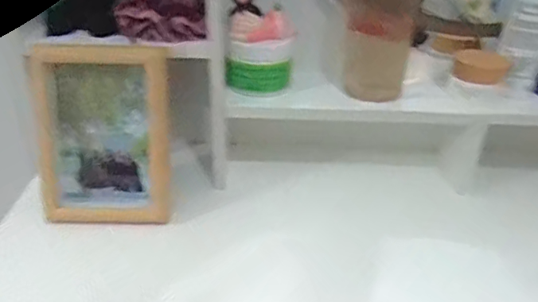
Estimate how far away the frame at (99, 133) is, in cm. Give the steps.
Endpoints: (96, 45), (96, 223)
Actual size ≈ 17.5 cm
Size in the image = 223 − 45 = 178 px
Focal length ≈ 520 px
Distance = focal length × actual size / size in the image = 520 × 17.5 / 178 = 51.1 cm
